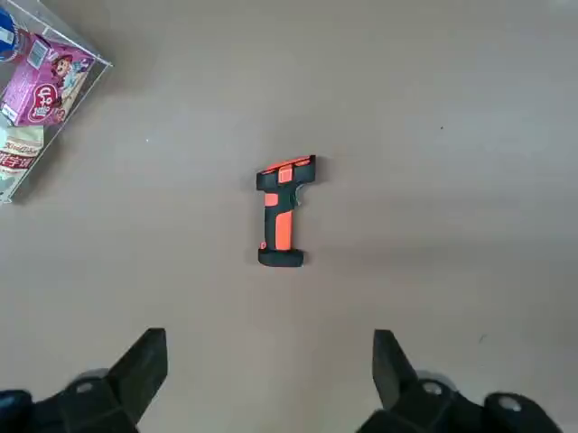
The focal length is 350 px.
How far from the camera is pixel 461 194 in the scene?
0.608m

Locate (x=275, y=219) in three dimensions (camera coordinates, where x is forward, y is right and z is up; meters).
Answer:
(0.582, -0.026, 0.003)

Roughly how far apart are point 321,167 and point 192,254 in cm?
28.1

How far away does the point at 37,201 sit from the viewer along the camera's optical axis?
63.2 centimetres

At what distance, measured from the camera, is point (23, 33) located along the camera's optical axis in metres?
0.468

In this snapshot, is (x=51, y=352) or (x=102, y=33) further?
(x=51, y=352)

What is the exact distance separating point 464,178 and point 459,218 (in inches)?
2.80

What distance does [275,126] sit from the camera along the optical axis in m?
0.602

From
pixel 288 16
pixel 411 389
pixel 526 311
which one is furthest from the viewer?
pixel 526 311

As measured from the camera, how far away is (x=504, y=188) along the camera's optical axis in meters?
0.604

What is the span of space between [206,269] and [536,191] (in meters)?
0.598

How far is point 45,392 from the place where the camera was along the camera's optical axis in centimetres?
68.5

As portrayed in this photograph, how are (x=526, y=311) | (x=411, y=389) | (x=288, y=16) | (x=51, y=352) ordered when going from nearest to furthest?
(x=411, y=389), (x=288, y=16), (x=526, y=311), (x=51, y=352)

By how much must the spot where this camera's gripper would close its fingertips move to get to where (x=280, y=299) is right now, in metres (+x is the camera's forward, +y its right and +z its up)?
(0.488, -0.010, -0.094)

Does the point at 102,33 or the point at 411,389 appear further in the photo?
the point at 102,33

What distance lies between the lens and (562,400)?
2.141ft

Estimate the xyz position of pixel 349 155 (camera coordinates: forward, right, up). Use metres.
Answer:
(0.605, 0.101, 0.114)

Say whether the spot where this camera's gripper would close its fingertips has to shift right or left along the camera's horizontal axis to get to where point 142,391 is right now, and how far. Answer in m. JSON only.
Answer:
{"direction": "left", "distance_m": 0.043}

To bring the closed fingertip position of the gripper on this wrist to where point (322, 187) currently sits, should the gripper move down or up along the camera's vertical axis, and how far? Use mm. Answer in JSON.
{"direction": "up", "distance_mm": 111}

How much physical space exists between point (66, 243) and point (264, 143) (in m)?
0.409

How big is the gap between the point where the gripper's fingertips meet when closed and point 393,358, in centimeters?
5.9

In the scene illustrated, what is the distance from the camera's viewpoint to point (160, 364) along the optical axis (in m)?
0.139

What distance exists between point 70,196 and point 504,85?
77.8cm

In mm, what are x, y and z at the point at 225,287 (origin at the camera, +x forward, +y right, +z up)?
(645, -120, -121)

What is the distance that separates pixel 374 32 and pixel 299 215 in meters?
0.329

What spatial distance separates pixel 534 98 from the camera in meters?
0.583
